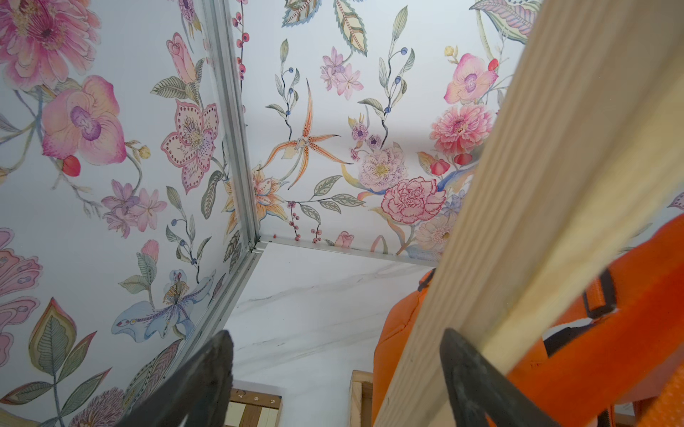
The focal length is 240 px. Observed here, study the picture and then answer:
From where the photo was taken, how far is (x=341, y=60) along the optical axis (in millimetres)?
479

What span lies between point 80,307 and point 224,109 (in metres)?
0.395

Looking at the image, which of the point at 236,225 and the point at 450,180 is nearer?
the point at 450,180

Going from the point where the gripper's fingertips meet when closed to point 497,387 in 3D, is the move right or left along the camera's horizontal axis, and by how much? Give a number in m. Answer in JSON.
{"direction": "right", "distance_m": 0.043}

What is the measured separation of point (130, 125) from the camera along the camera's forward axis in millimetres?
330

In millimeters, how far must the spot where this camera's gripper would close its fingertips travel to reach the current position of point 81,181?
364

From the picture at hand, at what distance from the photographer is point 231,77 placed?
0.491 meters

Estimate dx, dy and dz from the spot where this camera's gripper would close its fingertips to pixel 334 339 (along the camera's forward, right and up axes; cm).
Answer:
(38.0, -0.8, -19.3)

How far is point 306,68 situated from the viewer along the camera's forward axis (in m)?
0.492

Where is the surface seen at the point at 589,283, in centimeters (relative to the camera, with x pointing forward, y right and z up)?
(6.9, 7.3, -2.1)

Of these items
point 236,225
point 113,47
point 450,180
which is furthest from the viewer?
point 236,225

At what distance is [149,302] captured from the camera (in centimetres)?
40.0

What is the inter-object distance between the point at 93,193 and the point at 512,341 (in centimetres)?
42.5

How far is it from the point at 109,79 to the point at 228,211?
0.347 meters

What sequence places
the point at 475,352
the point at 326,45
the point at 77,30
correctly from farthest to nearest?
the point at 326,45, the point at 77,30, the point at 475,352

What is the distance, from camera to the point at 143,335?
15.55 inches

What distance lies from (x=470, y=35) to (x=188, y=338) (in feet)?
2.585

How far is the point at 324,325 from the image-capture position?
497 mm

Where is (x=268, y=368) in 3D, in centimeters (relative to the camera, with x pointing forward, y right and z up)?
(42.6, -12.5, -26.6)

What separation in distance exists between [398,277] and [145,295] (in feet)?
1.708

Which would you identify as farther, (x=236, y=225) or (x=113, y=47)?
(x=236, y=225)

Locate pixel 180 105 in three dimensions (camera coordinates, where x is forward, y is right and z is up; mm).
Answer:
(412, -271, 166)

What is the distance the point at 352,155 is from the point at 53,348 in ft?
1.781

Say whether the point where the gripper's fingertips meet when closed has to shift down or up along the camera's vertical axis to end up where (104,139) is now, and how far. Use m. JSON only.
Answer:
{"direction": "up", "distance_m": 0.132}

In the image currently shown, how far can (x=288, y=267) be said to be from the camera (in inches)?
24.13

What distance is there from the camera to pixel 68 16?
0.251 metres

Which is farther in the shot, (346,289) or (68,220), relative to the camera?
(346,289)
